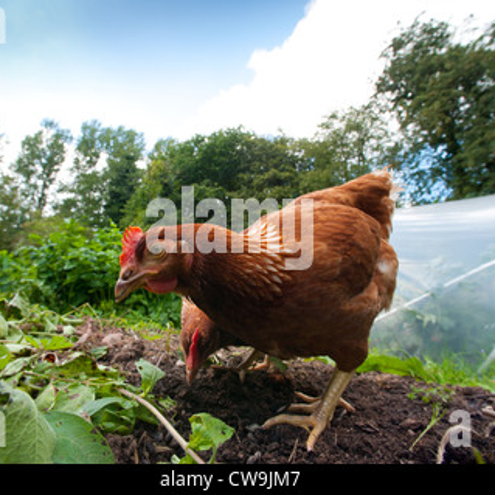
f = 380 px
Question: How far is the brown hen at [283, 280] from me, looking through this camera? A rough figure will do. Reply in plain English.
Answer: It's about 440 mm away.

